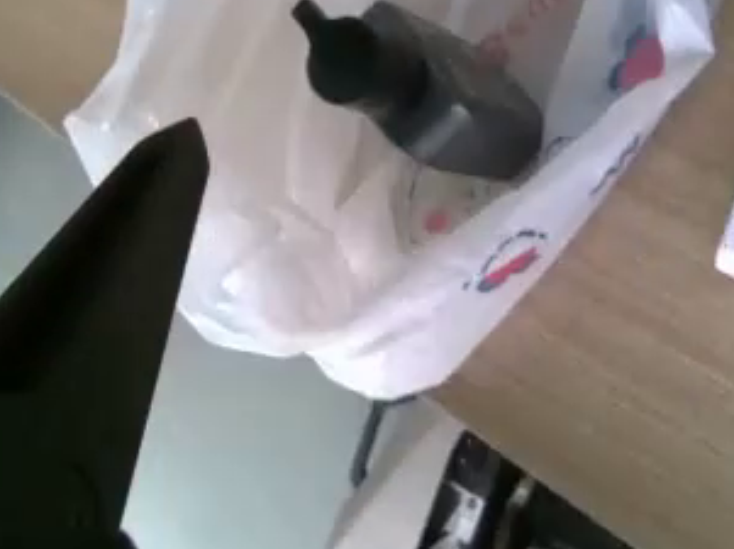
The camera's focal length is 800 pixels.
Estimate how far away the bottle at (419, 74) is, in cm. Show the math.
Real size ≈ 4.9 cm
Endpoints: (384, 135), (446, 30)
Size in the image = sqrt((446 - 384)^2 + (135 - 30)^2) = 122 px
Depth = focal length * real size / size in the image = 800 * 4.9 / 122 = 32.1 cm
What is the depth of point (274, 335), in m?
0.307
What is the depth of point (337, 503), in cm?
128.5
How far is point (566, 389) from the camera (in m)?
0.365
